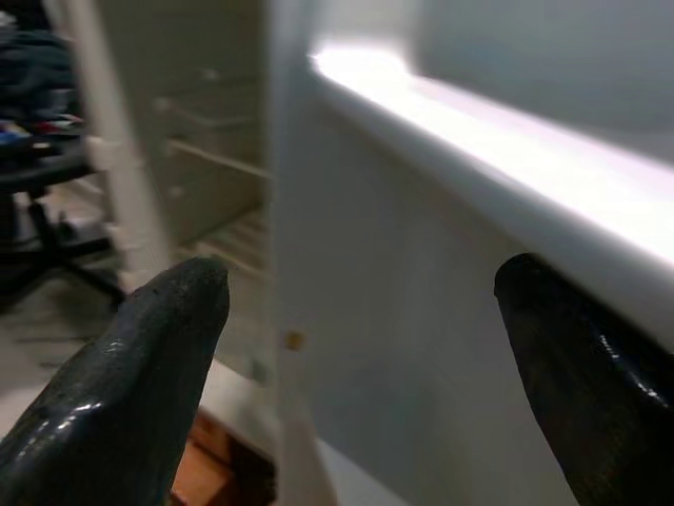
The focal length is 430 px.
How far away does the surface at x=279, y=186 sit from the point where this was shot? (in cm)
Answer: ~19.7 centimeters.
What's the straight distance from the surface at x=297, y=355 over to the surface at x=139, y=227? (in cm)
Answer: ~45.4 centimeters.
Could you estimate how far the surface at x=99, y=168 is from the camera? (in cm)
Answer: ~55.0 centimeters.
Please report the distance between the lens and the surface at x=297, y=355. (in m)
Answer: ~0.253 meters.
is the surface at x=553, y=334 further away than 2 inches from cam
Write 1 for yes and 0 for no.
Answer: 1
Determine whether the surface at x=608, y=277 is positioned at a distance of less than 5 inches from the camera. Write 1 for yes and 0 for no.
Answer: 1
